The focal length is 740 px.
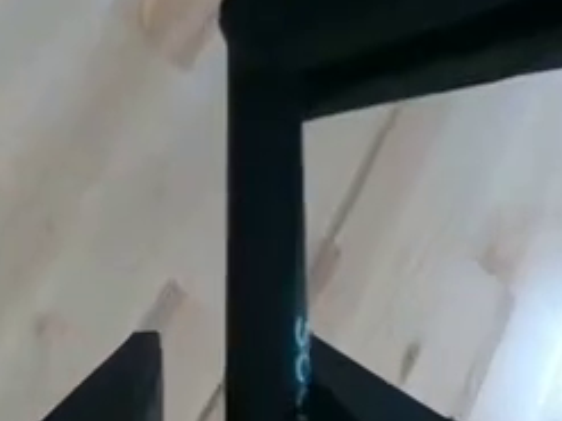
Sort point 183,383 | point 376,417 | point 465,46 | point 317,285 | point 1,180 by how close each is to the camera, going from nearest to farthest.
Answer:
1. point 376,417
2. point 465,46
3. point 1,180
4. point 183,383
5. point 317,285

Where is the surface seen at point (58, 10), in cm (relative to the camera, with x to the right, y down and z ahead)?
(-9.2, -8.3, 29.8)

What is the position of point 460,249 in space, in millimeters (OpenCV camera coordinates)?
(91, 20, 404)

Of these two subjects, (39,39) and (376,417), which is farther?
(39,39)

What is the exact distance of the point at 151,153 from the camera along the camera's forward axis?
1.026ft

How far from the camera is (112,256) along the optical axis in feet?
0.971

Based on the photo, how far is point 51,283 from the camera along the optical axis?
28.0cm

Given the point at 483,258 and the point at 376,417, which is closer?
the point at 376,417

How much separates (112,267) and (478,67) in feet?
0.702

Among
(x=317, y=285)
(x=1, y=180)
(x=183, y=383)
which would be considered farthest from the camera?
(x=317, y=285)

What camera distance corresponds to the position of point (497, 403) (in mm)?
402

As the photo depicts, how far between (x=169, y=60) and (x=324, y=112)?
0.231 metres

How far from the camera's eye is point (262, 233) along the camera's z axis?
0.089 m

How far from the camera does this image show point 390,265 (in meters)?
0.376

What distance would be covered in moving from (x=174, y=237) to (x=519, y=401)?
0.217 metres

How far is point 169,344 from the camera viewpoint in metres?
0.304

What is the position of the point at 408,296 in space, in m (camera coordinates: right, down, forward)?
(0.061, 0.043, 0.379)

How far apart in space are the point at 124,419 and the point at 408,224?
1.059 ft

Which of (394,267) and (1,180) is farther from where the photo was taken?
(394,267)

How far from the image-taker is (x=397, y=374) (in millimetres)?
369

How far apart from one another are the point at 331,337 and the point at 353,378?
264 mm

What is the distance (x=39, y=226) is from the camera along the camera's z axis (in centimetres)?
28.1
